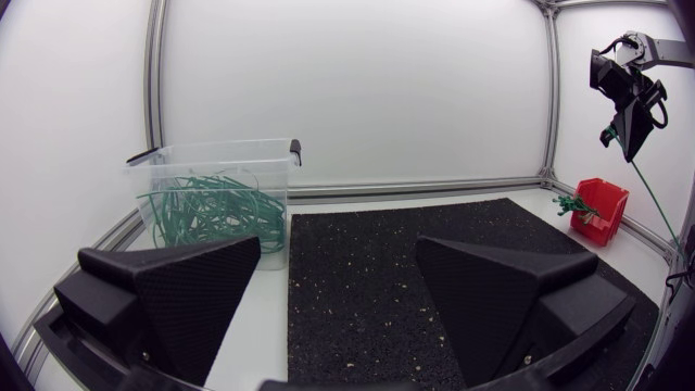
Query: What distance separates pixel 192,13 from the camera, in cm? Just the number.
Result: 46.3
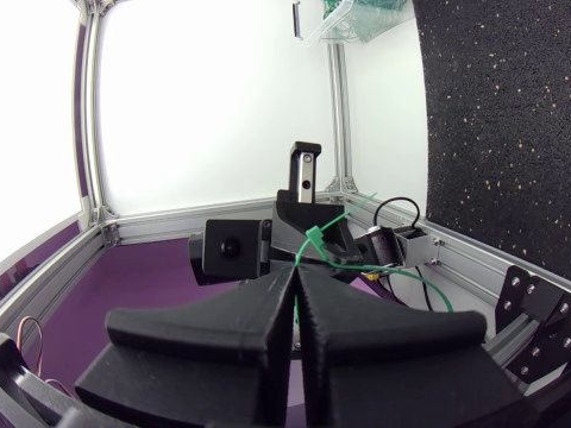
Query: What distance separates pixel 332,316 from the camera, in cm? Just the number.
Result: 5.2
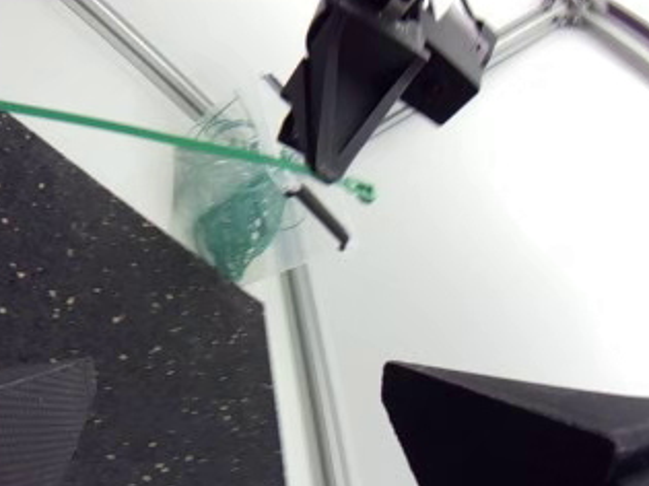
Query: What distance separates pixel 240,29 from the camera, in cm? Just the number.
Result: 74.8
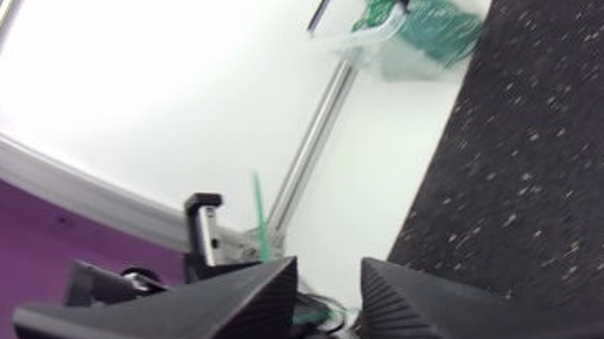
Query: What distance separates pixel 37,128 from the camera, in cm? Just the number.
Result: 62.8
